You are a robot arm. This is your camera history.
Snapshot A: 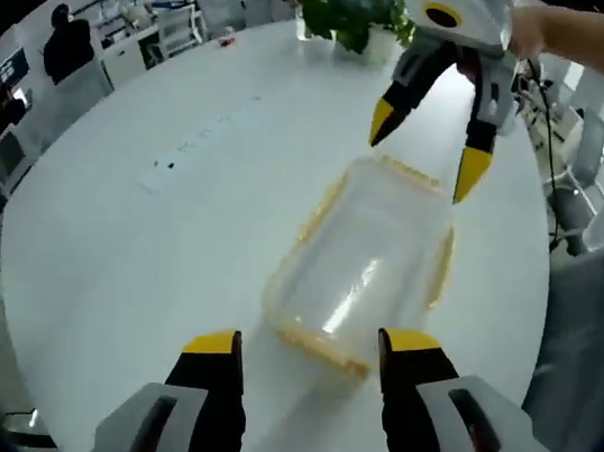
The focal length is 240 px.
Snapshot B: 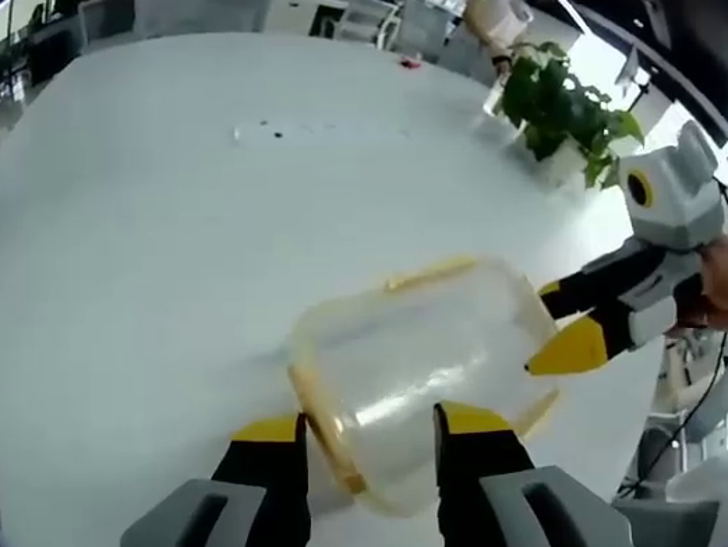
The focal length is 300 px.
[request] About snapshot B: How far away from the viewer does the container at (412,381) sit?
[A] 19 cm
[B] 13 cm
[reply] [A] 19 cm
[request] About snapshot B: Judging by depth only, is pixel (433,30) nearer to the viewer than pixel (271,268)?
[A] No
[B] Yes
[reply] [A] No
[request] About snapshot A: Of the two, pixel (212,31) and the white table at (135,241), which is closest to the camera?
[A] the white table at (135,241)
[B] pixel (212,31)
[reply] [A] the white table at (135,241)
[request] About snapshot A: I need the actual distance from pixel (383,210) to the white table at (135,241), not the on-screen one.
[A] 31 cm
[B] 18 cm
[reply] [A] 31 cm
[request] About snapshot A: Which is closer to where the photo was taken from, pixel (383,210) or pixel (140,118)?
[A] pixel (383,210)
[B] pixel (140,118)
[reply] [A] pixel (383,210)
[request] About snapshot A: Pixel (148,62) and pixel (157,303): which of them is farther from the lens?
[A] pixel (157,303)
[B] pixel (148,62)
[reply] [B] pixel (148,62)
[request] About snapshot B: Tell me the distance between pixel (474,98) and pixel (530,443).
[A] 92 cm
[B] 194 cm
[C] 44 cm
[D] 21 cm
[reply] [A] 92 cm
